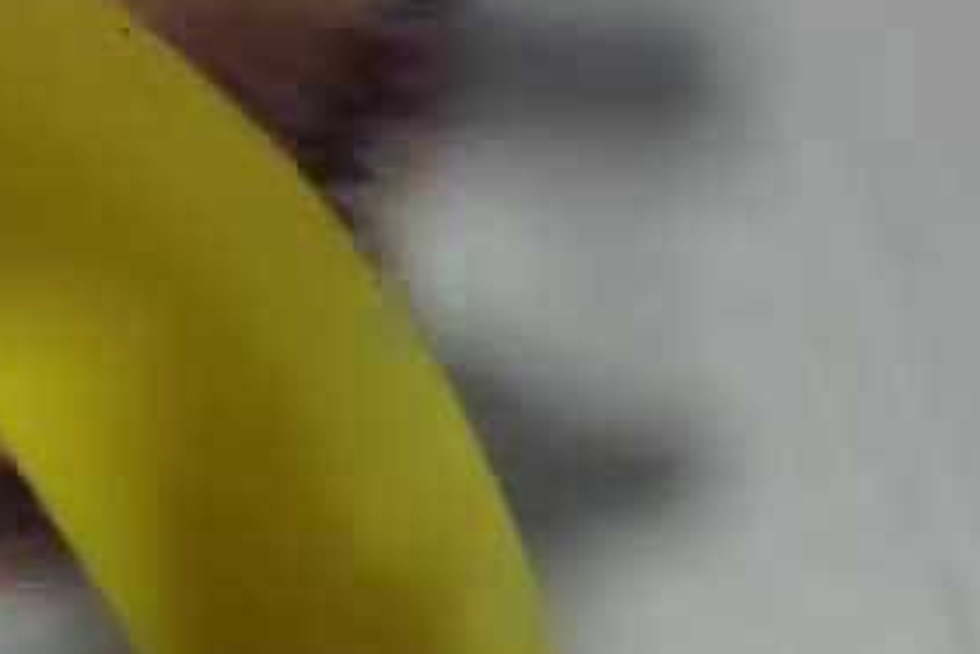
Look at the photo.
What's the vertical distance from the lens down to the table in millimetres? about 307 millimeters
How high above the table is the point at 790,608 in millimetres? about 0 millimeters
